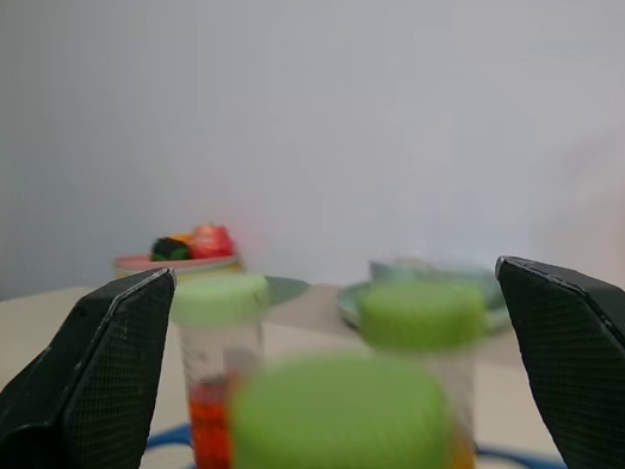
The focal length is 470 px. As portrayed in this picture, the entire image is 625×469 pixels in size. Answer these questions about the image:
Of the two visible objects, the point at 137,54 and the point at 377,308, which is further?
the point at 137,54

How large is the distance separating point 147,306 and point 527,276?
6.9 cm

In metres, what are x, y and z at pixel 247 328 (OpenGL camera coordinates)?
(-0.022, -0.032, -0.158)

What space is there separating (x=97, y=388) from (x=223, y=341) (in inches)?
3.69

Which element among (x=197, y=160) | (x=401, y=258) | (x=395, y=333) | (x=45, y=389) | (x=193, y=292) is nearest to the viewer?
(x=45, y=389)

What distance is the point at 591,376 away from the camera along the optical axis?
70mm

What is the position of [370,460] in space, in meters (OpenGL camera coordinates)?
(0.008, -0.030, -0.062)

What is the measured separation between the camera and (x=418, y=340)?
0.12m

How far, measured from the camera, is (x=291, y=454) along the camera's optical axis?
6.3 cm

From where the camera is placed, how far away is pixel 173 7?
2.598 ft

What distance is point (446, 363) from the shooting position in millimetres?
121

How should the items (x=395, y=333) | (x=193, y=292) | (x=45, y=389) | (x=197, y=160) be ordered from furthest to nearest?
(x=197, y=160), (x=193, y=292), (x=395, y=333), (x=45, y=389)

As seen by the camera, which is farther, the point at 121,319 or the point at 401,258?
the point at 401,258

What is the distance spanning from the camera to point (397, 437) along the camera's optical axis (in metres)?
0.06

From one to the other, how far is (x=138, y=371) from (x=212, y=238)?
26.86 inches

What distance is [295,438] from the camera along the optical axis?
0.06 m

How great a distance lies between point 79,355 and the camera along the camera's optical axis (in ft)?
0.20

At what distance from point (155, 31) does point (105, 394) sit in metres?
0.88

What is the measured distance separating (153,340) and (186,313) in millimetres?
72

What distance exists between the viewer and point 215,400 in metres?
0.16

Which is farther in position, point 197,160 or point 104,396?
point 197,160

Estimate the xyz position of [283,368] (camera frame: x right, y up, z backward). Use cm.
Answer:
(-0.5, -2.3, -7.9)
